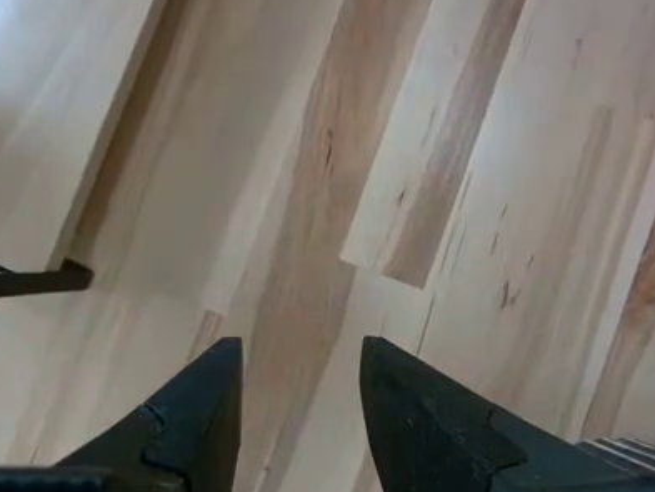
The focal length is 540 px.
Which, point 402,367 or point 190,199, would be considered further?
point 190,199

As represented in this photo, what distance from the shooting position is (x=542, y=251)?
10.73 inches

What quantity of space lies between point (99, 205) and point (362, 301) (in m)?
0.151

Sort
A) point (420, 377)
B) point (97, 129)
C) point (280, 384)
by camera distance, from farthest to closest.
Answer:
point (280, 384) → point (97, 129) → point (420, 377)

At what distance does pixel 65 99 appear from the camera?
0.815ft

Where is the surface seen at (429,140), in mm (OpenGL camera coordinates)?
(50, 53, -282)

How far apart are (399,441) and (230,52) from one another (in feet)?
0.845

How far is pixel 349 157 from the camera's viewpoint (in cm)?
28.3

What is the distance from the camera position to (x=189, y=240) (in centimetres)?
28.0

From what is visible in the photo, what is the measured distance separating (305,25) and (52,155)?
0.487ft

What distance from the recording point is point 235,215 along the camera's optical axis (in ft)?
0.922

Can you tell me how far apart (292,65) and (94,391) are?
203 millimetres

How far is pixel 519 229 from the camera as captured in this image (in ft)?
0.900

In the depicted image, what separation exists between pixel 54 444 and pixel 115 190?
0.141 meters

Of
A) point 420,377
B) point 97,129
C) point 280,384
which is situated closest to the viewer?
point 420,377

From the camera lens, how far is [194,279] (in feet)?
0.910

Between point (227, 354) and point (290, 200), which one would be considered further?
point (290, 200)

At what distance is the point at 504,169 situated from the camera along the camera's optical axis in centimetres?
27.9

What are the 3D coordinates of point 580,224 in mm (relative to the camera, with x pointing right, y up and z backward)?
(119, 10, -273)

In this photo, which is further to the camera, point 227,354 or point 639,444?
point 639,444

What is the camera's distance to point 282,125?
11.29 inches

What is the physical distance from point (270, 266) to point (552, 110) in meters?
0.158

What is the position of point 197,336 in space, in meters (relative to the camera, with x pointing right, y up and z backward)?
(-0.068, -0.047, -0.273)
